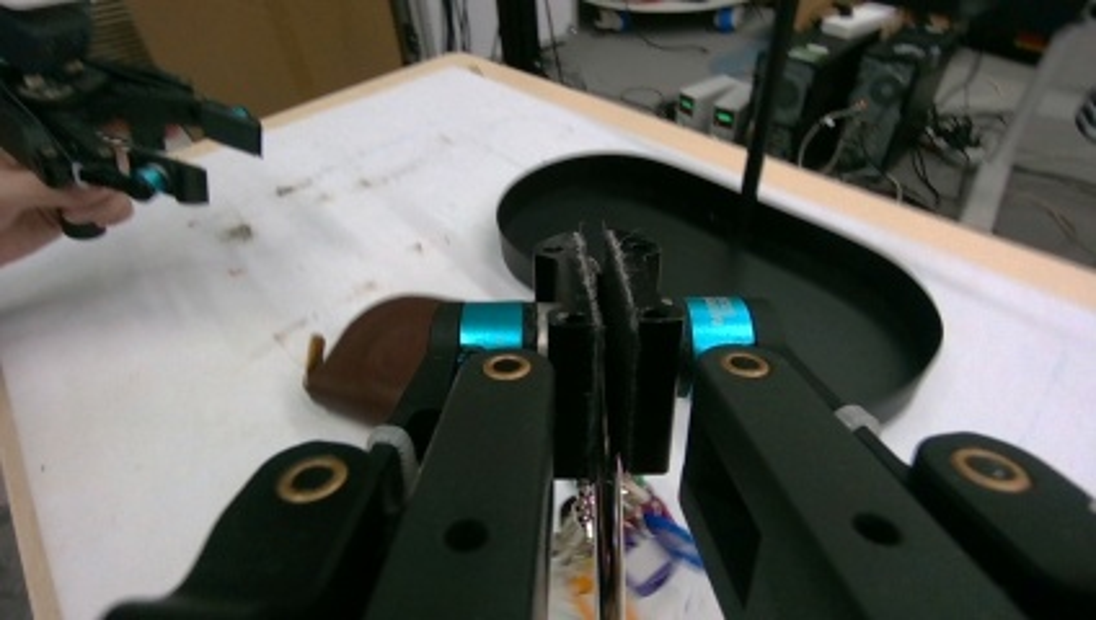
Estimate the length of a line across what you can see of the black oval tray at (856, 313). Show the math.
Physical span ~ 29.5 cm
Edge pixels: (510, 191), (936, 350)
Apparent span = sqrt((936 - 510)**2 + (350 - 191)**2) = 455 px
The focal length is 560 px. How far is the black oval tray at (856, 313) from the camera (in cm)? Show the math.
Distance = focal length * physical span / apparent span = 560 * 29.5 / 455 = 36.3 cm
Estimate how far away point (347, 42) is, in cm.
181.1
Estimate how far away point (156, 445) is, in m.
0.31
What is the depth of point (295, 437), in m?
0.30
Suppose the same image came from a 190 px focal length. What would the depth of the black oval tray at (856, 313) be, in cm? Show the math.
Distance = focal length * physical span / apparent span = 190 * 29.5 / 455 = 12.3 cm
